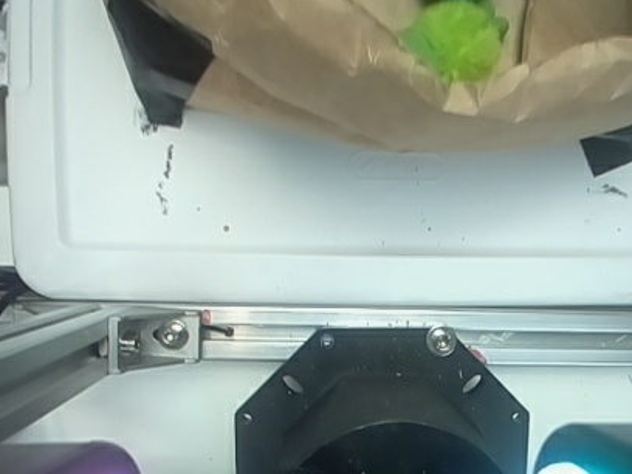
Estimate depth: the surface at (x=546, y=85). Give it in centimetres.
15.3 cm
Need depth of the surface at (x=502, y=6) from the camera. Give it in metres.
0.276 m
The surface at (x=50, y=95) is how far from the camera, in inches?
11.5 in
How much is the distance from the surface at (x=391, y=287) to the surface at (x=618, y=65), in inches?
6.3 in
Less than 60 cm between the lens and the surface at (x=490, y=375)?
Yes
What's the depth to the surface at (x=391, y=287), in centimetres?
28.3 cm
